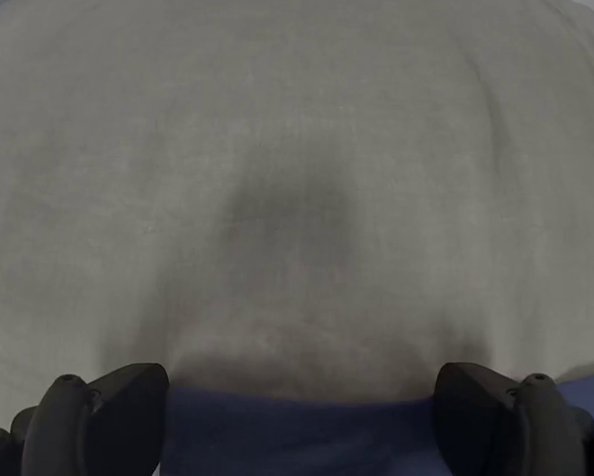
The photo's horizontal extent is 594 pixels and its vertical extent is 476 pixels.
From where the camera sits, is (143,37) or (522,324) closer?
(522,324)

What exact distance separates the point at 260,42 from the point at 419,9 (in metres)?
0.153

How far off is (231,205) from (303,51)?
118 mm

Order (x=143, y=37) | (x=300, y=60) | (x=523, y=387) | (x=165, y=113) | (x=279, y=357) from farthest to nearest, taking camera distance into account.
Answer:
(x=143, y=37)
(x=300, y=60)
(x=165, y=113)
(x=279, y=357)
(x=523, y=387)

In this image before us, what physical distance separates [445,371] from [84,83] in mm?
253

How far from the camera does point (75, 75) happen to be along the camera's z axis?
17.4cm

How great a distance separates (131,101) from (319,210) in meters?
0.127

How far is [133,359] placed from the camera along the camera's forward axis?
0.097 metres

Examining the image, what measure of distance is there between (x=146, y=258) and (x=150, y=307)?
2.0cm

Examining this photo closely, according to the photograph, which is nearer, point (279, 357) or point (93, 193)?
point (279, 357)

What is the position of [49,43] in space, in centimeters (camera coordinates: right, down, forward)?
(-23.7, -18.3, 20.8)

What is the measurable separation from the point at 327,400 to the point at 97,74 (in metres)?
0.231

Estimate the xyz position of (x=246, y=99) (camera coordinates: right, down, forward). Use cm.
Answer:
(-2.6, -7.1, 15.4)

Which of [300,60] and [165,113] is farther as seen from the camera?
[300,60]

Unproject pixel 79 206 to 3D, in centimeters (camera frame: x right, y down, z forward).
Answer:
(-10.0, -1.4, 12.5)

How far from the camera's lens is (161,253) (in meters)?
0.115

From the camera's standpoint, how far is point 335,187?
12.9 cm

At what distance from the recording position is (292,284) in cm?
11.1

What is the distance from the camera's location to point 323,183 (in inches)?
5.10

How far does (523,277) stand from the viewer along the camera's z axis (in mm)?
111

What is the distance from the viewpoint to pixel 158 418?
0.287 ft

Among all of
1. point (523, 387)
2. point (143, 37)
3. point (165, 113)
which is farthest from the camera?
point (143, 37)

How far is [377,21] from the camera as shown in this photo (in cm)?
20.1
